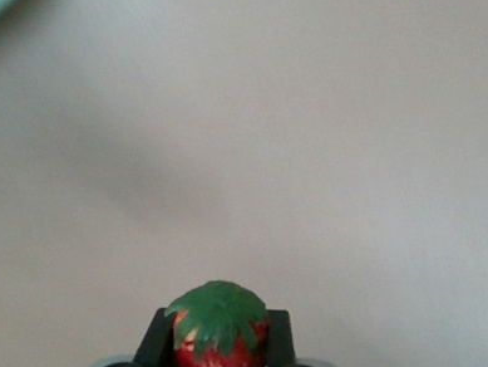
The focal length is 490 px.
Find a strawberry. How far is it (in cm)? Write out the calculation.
Pixel: (221, 318)
Edges: (175, 346), (266, 334)
Size in pixels = √((266 − 175)² + (346 − 334)²) = 92 px
Physical size ≈ 2.7 cm
Distance from the camera = focal length × physical size ÷ size in pixels = 490 × 2.7 ÷ 92 = 14.4 cm
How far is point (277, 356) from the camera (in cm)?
13.0
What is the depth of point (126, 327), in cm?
29.2
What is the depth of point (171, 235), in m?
0.29
